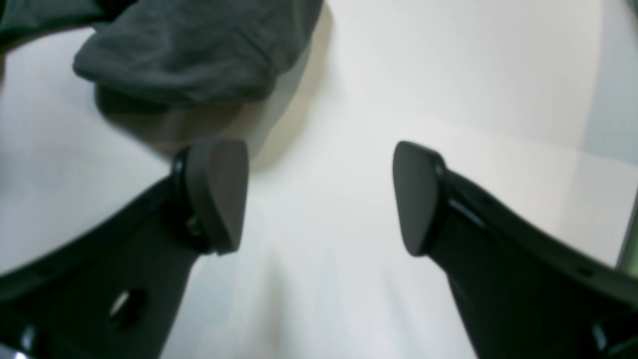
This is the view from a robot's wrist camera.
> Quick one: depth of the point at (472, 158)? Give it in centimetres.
22.5 centimetres.
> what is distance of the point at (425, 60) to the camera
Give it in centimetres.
22.1 centimetres.
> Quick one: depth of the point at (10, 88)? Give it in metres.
0.152 metres.
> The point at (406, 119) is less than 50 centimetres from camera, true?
Yep.
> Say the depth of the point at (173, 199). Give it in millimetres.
72 millimetres.
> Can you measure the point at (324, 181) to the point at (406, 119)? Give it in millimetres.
83 millimetres.
